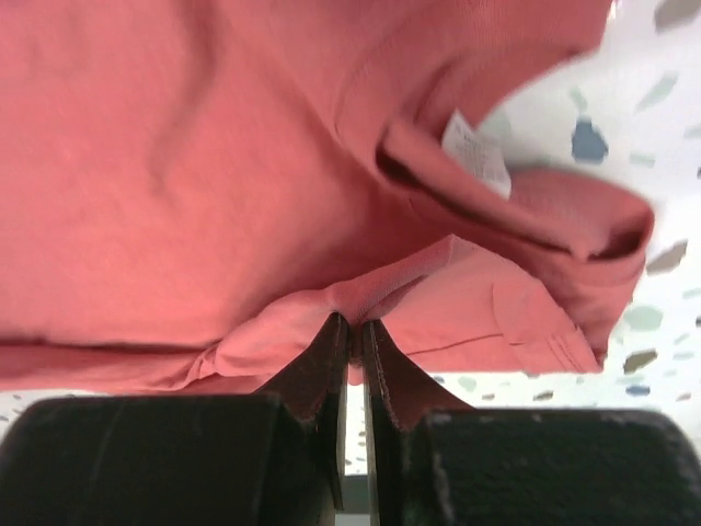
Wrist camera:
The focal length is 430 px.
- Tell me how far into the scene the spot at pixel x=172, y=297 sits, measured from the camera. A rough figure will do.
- Close to 27 cm.
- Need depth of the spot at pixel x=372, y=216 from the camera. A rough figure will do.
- Roughly 21 cm.
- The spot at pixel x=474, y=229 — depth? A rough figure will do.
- The depth is 19 cm.
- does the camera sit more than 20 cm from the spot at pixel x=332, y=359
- No
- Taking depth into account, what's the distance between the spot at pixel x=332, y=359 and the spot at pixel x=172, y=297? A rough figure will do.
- They're about 20 cm apart.
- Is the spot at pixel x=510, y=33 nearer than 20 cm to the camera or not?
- Yes
